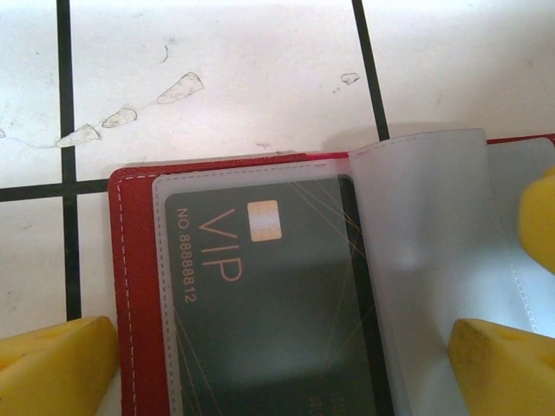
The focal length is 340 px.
Which one is more in the foreground, the card holder @ (139, 286) or the spot at (492, 150)?
Answer: the card holder @ (139, 286)
Which one is more in the foreground, the black VIP credit card @ (269, 295) or the spot at (460, 90)?
Answer: the black VIP credit card @ (269, 295)
Could you estimate how far the translucent inner sleeve @ (434, 234) is from the camera?
Answer: approximately 9.7 centimetres
